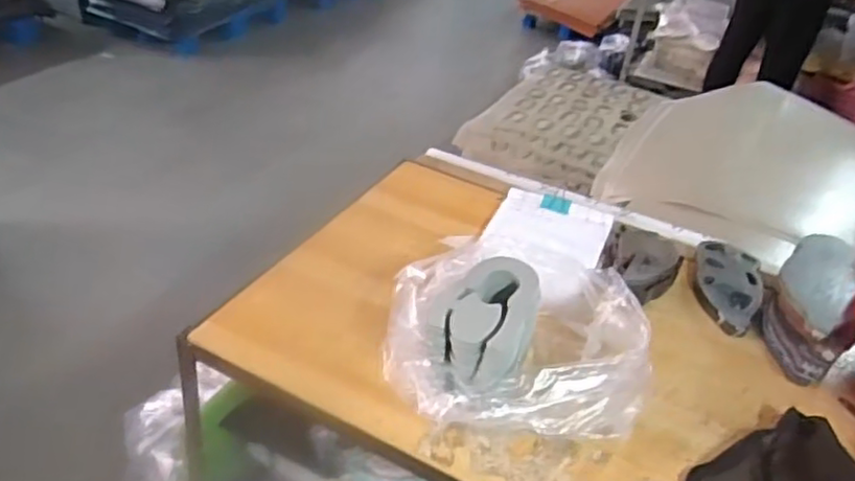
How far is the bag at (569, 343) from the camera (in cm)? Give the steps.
Edges: (382, 345), (649, 343)
True size ≈ 34.6 cm
Apparent size = sqrt((649 - 382)^2 + (345 - 343)^2) = 267 px
Focal length ≈ 680 px
Depth = focal length * true size / apparent size = 680 * 34.6 / 267 = 88.1 cm
